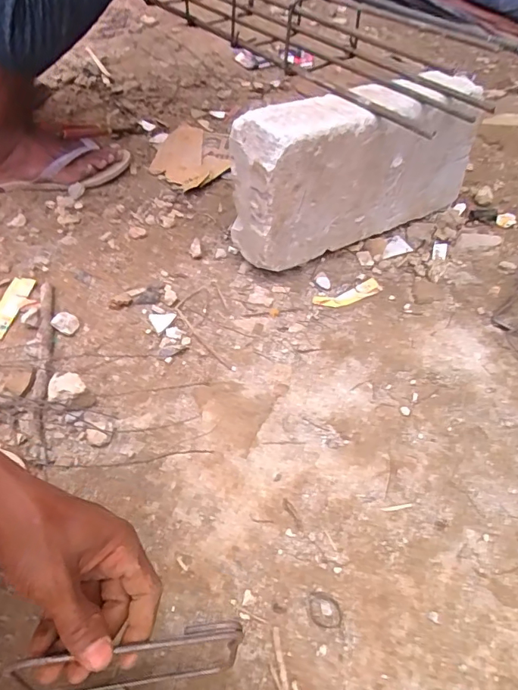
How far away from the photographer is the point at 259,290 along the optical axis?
2.268ft

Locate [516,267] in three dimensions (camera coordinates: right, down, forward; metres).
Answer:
(0.409, -0.123, 0.731)

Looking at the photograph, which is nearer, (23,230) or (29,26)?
(29,26)

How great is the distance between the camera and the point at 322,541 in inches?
17.67

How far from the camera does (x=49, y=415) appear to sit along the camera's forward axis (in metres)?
0.542

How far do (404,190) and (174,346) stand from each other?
43.8 centimetres

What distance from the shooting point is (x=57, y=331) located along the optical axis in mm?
633

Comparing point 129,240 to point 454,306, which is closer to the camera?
point 454,306

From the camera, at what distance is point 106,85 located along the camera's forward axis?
1211mm

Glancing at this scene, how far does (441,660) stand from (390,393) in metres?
0.265

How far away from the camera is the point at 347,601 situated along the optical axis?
0.413 metres

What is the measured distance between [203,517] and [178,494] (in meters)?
0.035

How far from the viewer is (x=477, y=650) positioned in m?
0.383

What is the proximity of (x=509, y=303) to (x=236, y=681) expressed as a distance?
0.597 metres

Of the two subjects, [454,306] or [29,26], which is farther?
[454,306]

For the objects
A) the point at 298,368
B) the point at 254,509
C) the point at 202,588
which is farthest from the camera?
the point at 298,368

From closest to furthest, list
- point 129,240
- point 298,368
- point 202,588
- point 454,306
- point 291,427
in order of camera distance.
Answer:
point 202,588
point 291,427
point 298,368
point 454,306
point 129,240

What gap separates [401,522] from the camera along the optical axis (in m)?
0.461

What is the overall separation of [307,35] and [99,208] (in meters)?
0.475

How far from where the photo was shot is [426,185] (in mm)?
750

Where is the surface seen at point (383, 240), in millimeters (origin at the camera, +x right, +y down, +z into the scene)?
(208, -175, 766)

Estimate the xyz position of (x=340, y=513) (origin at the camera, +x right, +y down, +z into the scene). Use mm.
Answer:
(82, 171, 466)

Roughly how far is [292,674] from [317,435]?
22.1 centimetres
